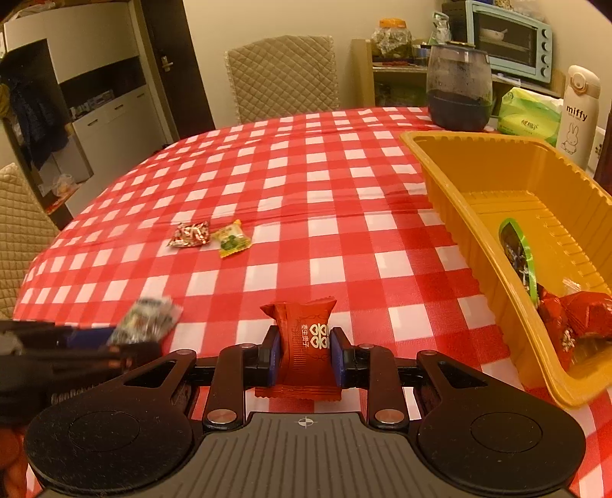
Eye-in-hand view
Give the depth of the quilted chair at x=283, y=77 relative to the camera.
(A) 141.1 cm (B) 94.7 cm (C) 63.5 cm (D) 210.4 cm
(B)

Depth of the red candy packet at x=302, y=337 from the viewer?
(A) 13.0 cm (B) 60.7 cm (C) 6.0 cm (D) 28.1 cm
(A)

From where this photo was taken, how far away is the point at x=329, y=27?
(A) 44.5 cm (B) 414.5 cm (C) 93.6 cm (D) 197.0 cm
(C)

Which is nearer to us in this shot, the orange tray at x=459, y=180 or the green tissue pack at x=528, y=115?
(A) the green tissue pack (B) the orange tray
(B)

